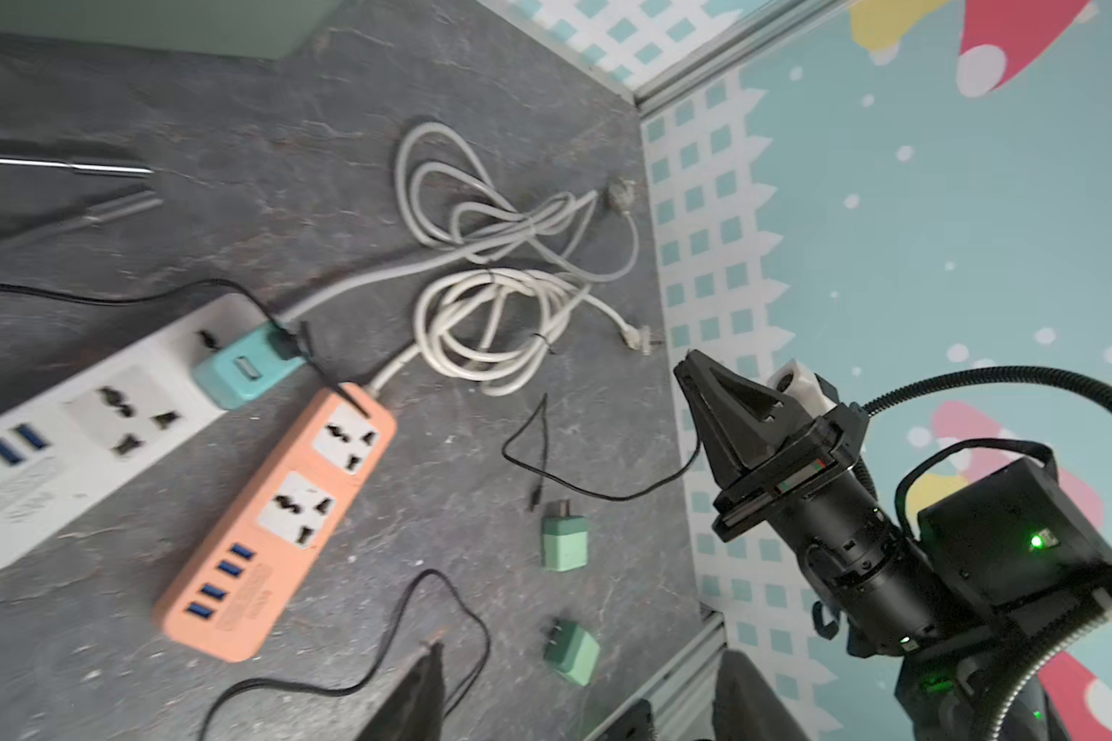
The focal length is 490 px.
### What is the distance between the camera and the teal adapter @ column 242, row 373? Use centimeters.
24.0

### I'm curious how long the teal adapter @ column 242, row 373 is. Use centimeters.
5.1

